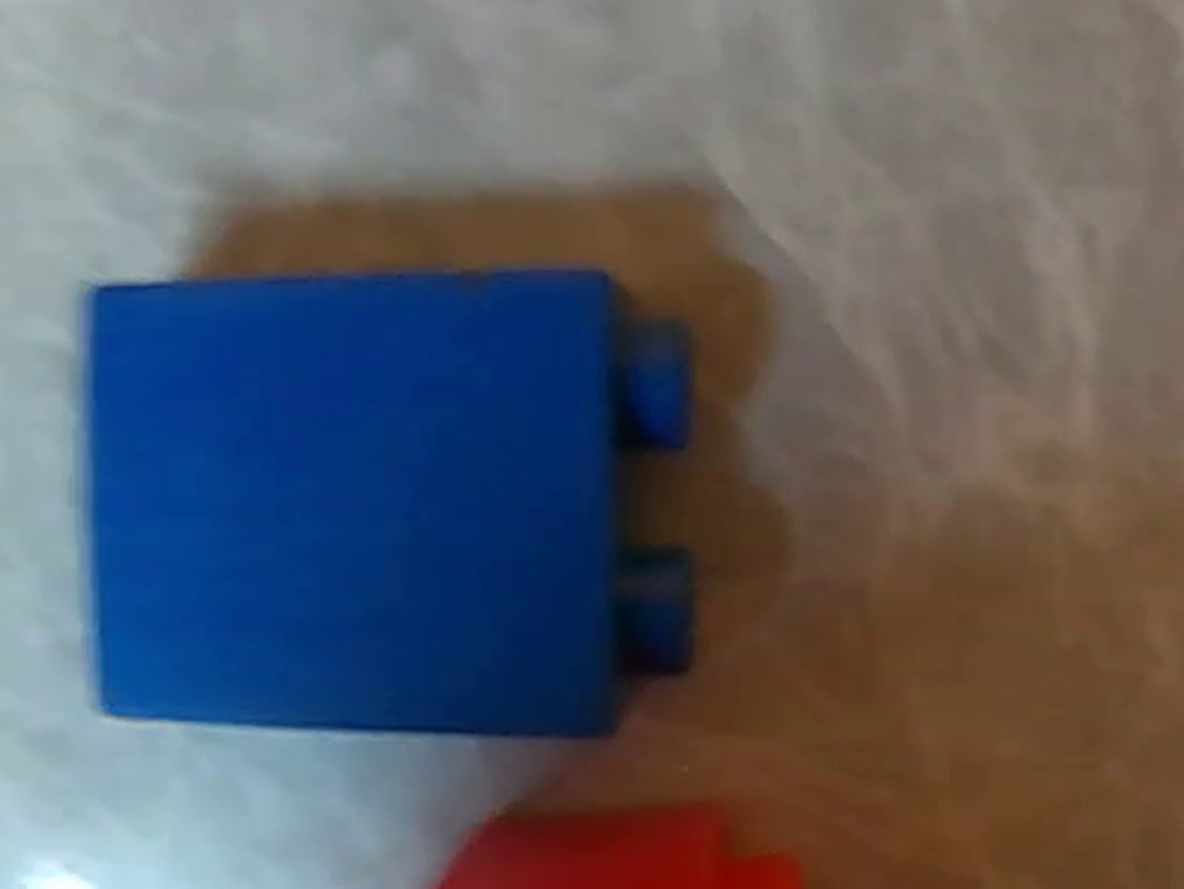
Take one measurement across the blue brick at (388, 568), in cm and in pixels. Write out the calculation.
Actual span ≈ 3.1 cm
Opposite edges: (384, 273), (391, 733)
Apparent span = sqrt((391 - 384)^2 + (733 - 273)^2) = 460 px
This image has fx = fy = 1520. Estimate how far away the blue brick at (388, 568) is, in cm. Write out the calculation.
Distance from the camera = focal length * actual span / apparent span = 1520 * 3.1 / 460 = 10.2 cm
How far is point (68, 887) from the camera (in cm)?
11.9
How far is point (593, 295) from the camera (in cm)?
10.0
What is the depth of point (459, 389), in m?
0.101
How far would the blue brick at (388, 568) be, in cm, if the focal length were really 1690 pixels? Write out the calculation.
Distance from the camera = focal length * actual span / apparent span = 1690 * 3.1 / 460 = 11.4 cm
